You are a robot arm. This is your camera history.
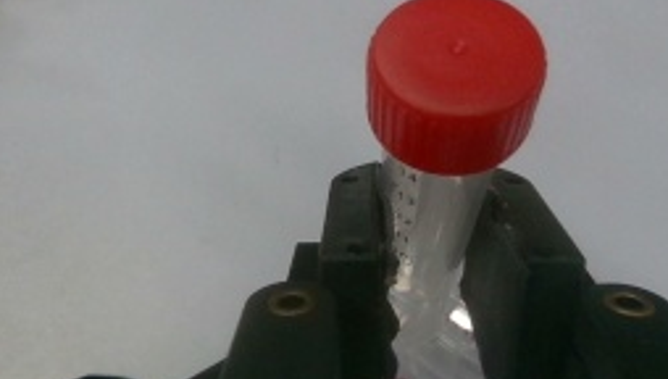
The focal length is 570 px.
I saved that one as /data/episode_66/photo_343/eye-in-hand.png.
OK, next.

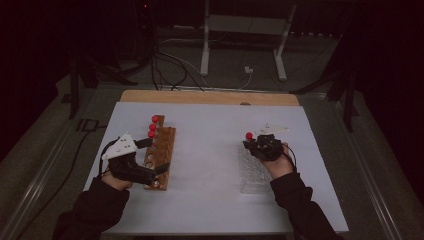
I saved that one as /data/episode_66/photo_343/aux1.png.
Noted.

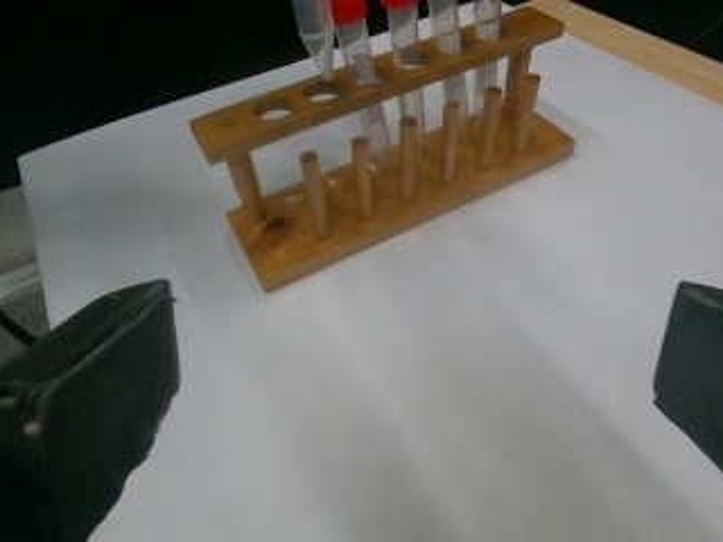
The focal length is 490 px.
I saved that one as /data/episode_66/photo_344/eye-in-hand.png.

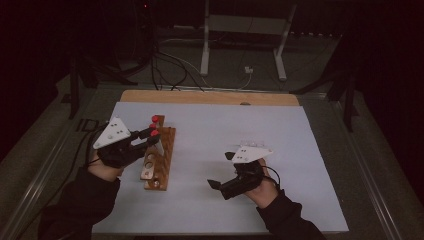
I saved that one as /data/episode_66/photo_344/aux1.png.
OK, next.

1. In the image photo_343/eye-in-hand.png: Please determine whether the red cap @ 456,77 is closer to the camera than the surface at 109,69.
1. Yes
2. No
1
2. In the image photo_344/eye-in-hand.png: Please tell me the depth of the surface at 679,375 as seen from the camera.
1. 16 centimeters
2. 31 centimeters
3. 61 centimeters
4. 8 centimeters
4
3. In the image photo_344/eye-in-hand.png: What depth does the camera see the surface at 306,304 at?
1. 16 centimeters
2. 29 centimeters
2
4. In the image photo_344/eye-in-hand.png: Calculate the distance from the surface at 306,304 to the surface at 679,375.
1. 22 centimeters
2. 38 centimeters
1
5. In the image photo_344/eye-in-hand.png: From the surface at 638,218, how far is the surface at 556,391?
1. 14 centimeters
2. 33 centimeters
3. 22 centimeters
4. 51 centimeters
1
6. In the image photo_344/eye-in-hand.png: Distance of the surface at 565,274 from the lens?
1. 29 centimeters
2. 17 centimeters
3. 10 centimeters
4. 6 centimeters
1
